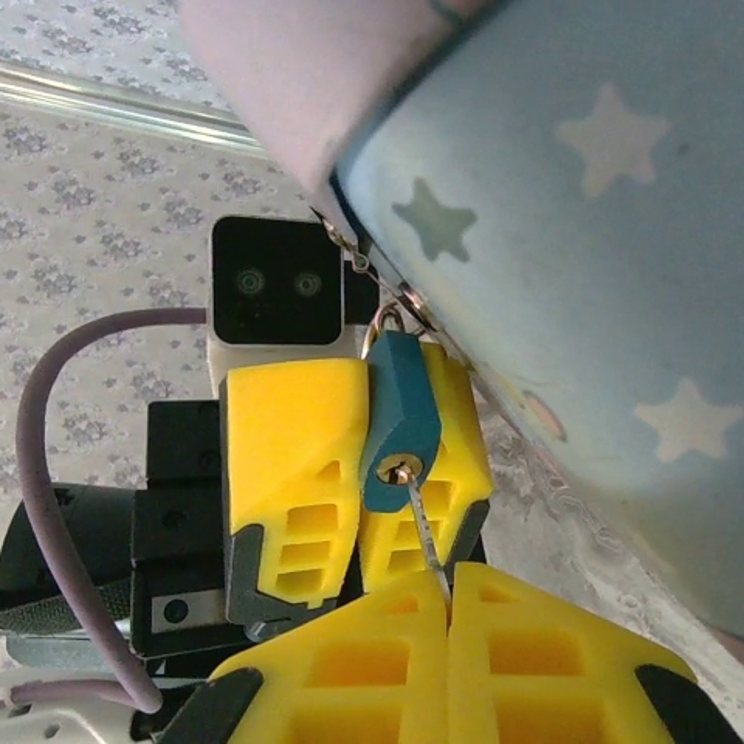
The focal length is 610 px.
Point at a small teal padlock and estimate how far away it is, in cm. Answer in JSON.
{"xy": [405, 427], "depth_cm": 10.0}
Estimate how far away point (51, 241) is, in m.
0.737
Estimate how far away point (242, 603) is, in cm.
13.6
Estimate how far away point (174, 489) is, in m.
0.166
